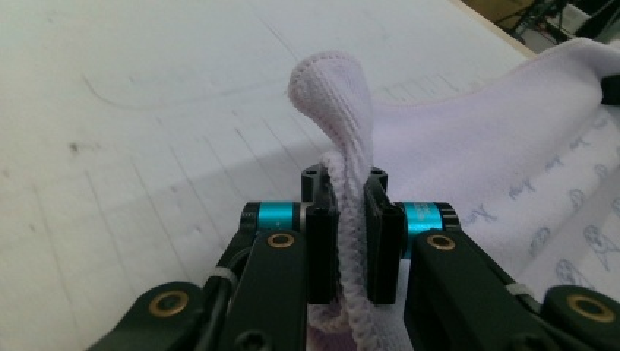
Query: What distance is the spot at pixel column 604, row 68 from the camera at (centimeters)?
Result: The range from the camera to the spot at pixel column 604, row 68 is 26.4cm.
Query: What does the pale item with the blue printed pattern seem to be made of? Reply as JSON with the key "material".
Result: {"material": "fabric"}
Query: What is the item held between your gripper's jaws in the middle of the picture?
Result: A pale fabric cloth
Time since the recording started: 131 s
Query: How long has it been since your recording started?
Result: It has been 131 seconds since the recording started.
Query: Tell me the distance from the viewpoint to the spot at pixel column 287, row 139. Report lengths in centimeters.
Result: The distance from the camera to the spot at pixel column 287, row 139 is 19.8cm.
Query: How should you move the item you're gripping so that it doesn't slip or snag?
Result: Keep a firm grip, lift slowly
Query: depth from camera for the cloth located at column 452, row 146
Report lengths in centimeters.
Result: The cloth located at column 452, row 146 is at a depth of 20.1cm.
